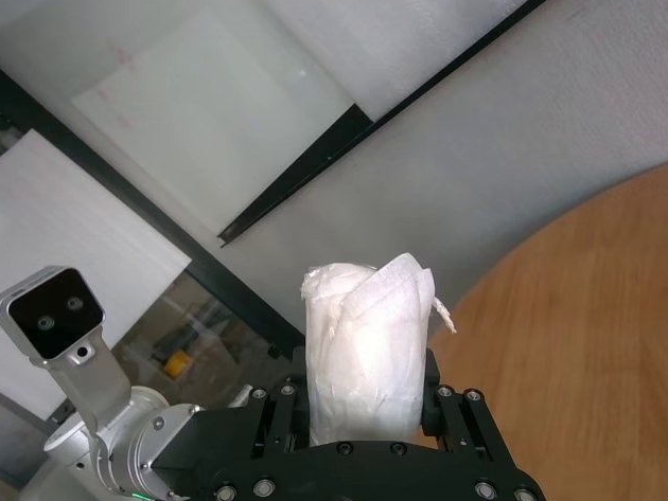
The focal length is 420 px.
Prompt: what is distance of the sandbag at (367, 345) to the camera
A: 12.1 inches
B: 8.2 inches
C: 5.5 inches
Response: C

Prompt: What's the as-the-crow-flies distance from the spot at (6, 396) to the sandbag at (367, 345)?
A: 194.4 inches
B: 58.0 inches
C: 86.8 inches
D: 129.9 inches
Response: C

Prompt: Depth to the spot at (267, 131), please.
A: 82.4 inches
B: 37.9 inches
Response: B

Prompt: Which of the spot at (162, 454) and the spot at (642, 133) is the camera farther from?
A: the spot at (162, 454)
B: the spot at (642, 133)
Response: B

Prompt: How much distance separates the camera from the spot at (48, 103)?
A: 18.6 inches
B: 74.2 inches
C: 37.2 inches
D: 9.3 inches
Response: B

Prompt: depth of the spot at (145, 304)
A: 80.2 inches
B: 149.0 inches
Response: A

